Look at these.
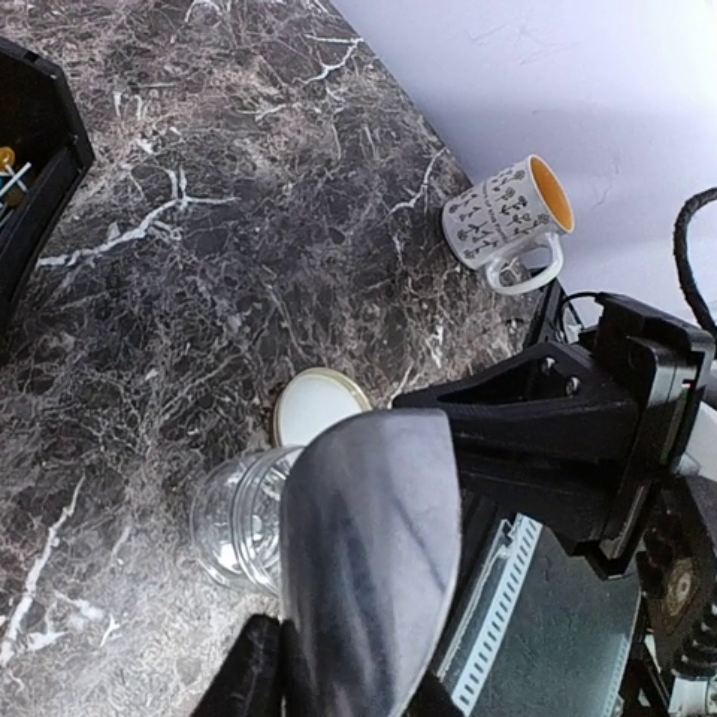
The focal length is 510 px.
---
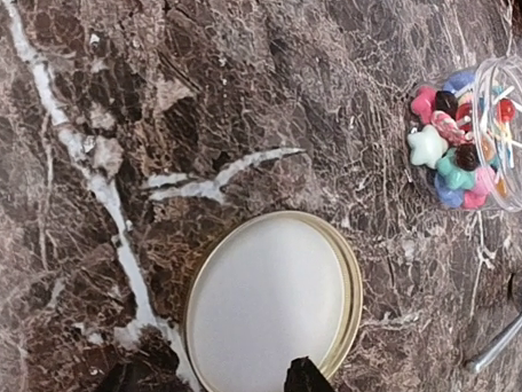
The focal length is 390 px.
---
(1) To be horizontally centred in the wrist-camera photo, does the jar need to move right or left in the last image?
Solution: left
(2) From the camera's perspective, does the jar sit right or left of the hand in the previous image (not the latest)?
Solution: left
